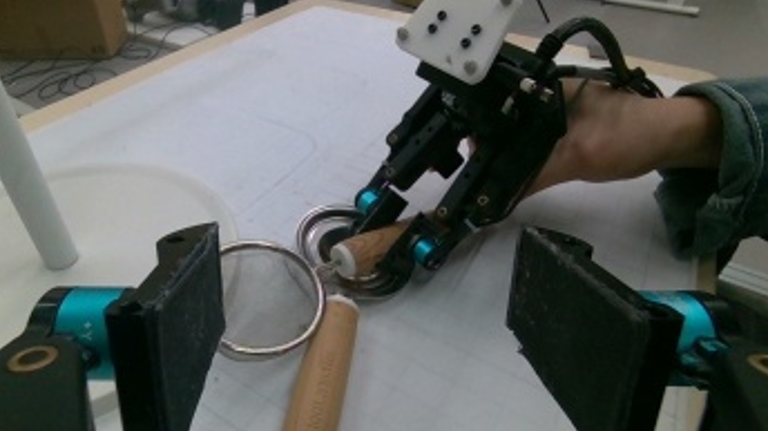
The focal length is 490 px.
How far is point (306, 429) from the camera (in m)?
0.200
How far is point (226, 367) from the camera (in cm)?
24.2
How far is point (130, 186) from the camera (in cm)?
34.1
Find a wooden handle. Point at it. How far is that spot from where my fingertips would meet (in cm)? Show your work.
Where the fingertips would meet: at (364, 261), depth ≈ 11.2 cm
Wooden handle: at (311, 425), depth ≈ 20.2 cm
Ahead = object depth − fingertip depth = 20.2 − 11.2 = 9.0 cm
Right of the fingertips ≈ -1.3 cm
Down from the fingertips ≈ 7.4 cm
Distance = √(ahead² + right² + down²) = √(9.0² + (-1.3)² + 7.4²) = 11.7 cm
